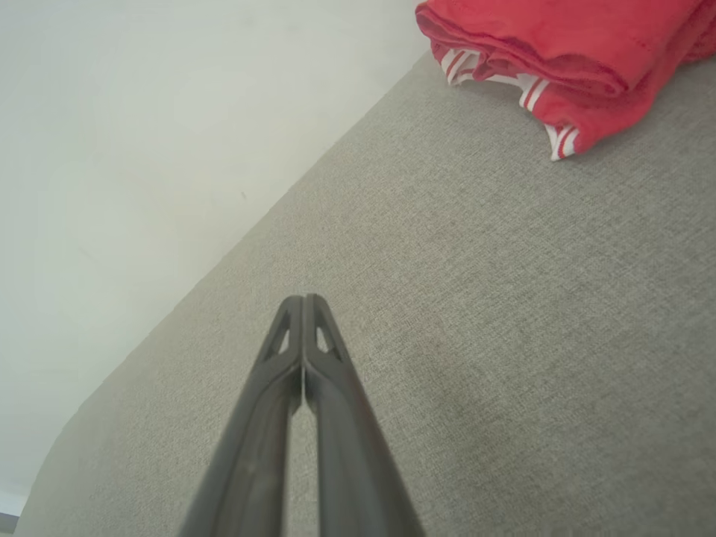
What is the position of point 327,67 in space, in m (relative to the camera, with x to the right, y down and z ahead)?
(-0.045, -0.293, 0.551)

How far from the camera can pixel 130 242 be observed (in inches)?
22.89

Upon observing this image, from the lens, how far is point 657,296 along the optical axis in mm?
147

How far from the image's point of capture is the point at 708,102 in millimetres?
183

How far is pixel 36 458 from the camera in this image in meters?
0.713

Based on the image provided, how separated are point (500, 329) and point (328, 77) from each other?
503 mm

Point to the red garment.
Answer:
(555, 52)

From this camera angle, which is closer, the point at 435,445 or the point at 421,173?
the point at 435,445

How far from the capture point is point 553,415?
0.144m

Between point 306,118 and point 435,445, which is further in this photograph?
point 306,118

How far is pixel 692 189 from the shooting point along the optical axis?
0.163 metres

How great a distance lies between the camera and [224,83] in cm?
52.4

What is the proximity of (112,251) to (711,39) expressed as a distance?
70.3 cm

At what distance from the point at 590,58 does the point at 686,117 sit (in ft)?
0.187

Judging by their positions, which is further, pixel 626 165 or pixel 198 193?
pixel 198 193

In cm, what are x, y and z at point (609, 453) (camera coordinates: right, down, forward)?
(8.7, 6.4, 12.8)

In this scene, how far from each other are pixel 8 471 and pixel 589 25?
4.021 feet

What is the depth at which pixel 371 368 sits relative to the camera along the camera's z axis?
208 mm
